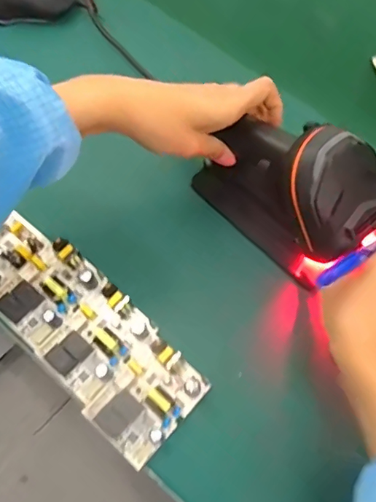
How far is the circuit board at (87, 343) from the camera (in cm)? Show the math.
Edges: (48, 271), (165, 413)
True span ≈ 14.5 cm
Span in the image = √((165 - 48)² + (413 - 271)²) = 184 px
Focal length ≈ 490 px
Distance = focal length · true span / span in the image = 490 · 14.5 / 184 = 38.6 cm
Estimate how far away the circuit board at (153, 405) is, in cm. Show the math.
Edges: (181, 356), (108, 440)
True span ≈ 8.4 cm
Span in the image = √((181 - 108)² + (440 - 356)²) = 111 px
Distance = focal length · true span / span in the image = 490 · 8.4 / 111 = 37.1 cm
